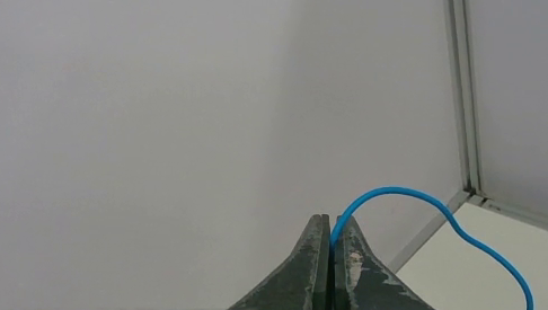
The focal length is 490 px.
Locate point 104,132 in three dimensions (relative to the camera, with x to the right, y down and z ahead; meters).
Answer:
(-0.156, -0.021, 0.480)

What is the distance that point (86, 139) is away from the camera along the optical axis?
0.471 meters

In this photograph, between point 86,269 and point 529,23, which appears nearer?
point 86,269

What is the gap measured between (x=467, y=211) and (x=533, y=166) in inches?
5.54

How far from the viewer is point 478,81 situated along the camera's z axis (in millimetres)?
801

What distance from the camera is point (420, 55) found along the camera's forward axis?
2.432 feet

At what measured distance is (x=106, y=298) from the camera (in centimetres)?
51.9

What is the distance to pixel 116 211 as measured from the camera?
50.5 centimetres

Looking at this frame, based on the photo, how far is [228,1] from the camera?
20.59 inches

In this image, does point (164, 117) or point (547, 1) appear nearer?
point (164, 117)

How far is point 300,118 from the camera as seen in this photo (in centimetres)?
62.3

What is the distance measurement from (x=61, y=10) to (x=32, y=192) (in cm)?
15.8

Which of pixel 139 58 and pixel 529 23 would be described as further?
pixel 529 23

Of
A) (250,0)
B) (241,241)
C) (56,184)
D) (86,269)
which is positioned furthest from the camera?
(241,241)

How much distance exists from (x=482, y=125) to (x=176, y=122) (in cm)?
57.5

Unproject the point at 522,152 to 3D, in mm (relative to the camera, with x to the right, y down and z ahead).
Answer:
(434, -4, 802)

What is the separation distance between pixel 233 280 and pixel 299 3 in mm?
346

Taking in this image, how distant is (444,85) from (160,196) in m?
0.516

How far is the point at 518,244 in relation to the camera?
74.8 centimetres

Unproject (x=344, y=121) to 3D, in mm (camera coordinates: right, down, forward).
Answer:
(99, -47, 673)

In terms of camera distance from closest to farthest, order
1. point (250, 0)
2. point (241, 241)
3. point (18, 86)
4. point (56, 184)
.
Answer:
1. point (18, 86)
2. point (56, 184)
3. point (250, 0)
4. point (241, 241)

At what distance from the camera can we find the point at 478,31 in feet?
2.461

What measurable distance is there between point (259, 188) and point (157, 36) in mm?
219
